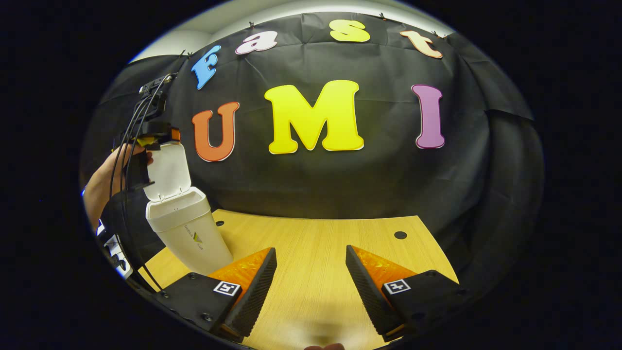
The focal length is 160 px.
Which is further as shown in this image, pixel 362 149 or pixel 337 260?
pixel 362 149

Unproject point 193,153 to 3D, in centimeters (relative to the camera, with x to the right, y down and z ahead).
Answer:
(-67.7, -16.7, 68.4)

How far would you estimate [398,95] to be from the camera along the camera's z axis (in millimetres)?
445

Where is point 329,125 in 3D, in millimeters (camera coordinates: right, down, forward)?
(66, -230, 544)

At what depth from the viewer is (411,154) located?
51.9 cm

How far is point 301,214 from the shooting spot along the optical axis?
0.738 meters

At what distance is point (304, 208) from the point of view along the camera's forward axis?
0.716m

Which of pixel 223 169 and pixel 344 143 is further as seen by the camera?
pixel 223 169

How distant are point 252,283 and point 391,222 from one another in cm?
72.2

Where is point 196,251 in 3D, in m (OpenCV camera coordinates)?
(-0.353, 0.249, 0.323)

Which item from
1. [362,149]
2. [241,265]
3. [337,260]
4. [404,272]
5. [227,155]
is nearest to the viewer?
[404,272]

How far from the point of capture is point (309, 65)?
475 mm

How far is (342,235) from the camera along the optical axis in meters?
0.612

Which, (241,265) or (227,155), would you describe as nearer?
(241,265)

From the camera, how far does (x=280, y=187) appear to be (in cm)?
67.9

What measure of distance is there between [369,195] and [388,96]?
0.475m

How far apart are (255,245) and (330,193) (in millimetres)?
405

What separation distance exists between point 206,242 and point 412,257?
27.55 inches

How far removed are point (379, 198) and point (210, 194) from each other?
905 mm

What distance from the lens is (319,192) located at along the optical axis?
662 mm

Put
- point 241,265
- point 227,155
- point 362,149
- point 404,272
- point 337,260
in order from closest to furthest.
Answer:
point 404,272 < point 241,265 < point 337,260 < point 362,149 < point 227,155

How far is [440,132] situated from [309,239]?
0.750 metres

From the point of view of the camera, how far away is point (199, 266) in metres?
0.328
